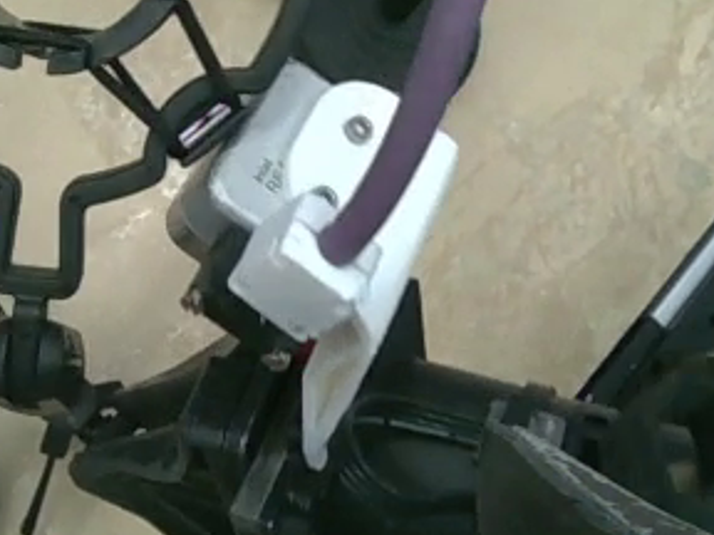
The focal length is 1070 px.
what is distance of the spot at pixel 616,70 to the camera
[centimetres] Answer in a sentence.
The distance from the camera to the spot at pixel 616,70 is 63.1 centimetres.
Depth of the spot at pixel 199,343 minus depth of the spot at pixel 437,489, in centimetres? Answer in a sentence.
Relative to the camera, the spot at pixel 199,343 is deeper than the spot at pixel 437,489 by 27.0 centimetres.
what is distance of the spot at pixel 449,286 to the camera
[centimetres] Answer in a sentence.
The distance between the lens and the spot at pixel 449,286 is 56.8 centimetres.
